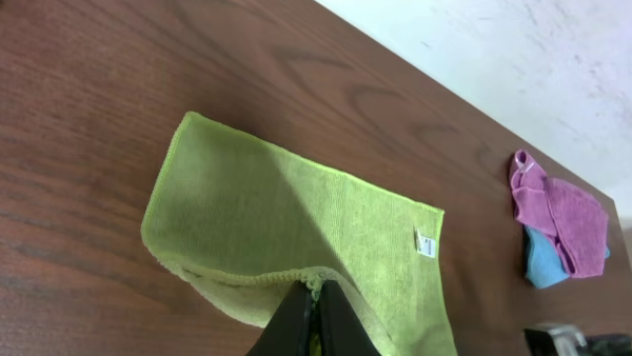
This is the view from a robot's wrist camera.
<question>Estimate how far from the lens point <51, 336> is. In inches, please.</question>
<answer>approx. 7.5 in</answer>
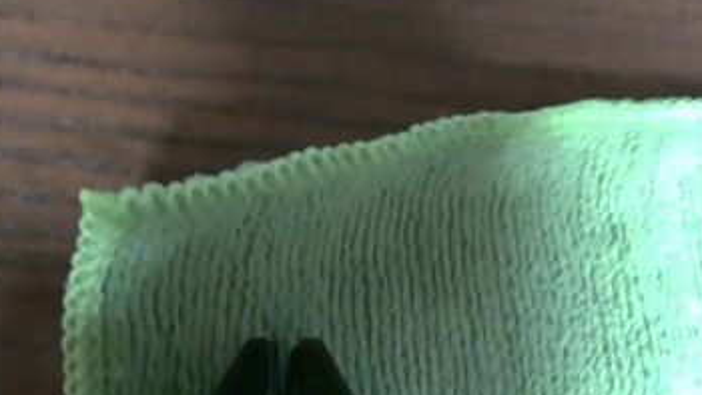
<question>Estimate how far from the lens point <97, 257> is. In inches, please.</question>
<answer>approx. 3.8 in</answer>
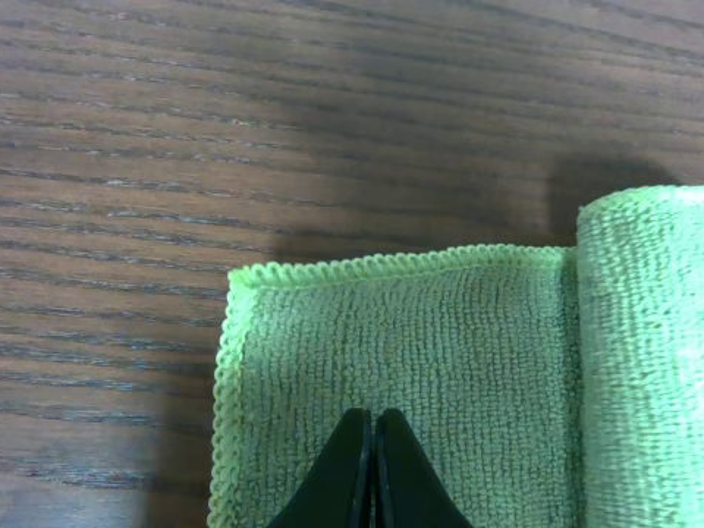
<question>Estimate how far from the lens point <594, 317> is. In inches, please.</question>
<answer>approx. 3.9 in</answer>
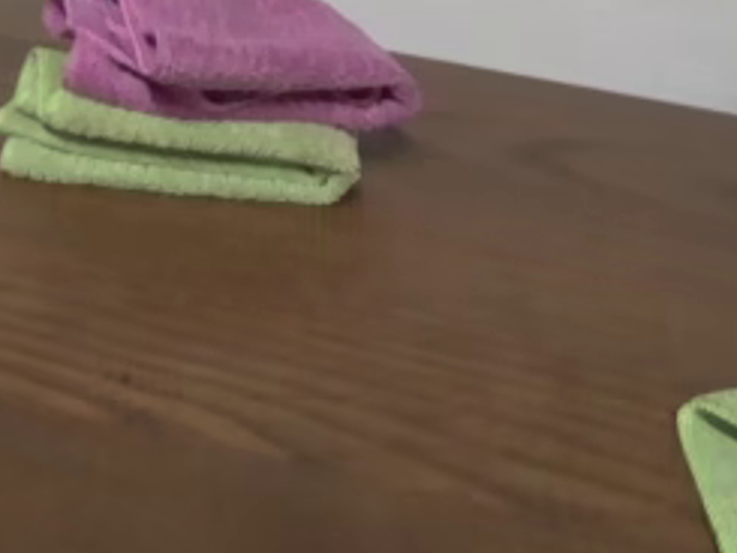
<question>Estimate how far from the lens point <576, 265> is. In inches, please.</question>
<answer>approx. 17.8 in</answer>
